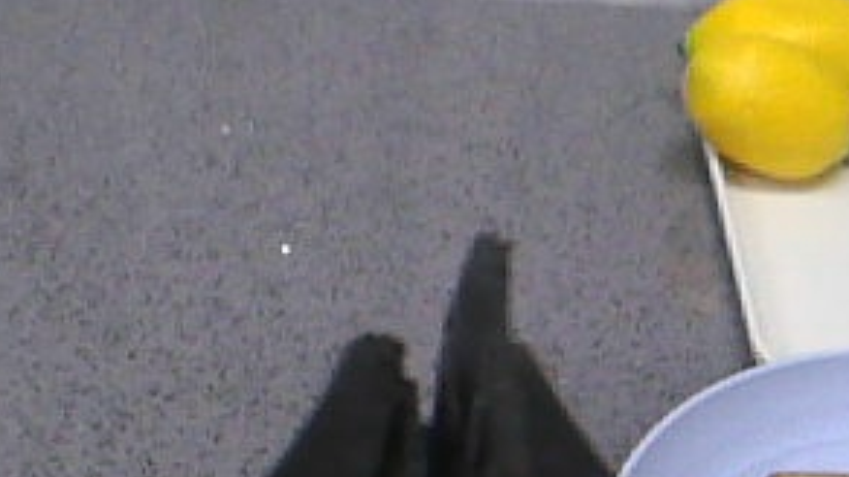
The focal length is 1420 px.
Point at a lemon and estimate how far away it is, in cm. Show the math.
Position in the image: (771, 109)
Edges: (687, 65), (846, 144)
Size in pixels = √((846 - 687)² + (144 - 65)²) = 178 px
Actual size ≈ 7.1 cm
Depth = focal length · actual size / size in pixels = 1420 · 7.1 / 178 = 56.6 cm
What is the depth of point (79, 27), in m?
0.723
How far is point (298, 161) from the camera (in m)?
0.608
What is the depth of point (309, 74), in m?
0.685
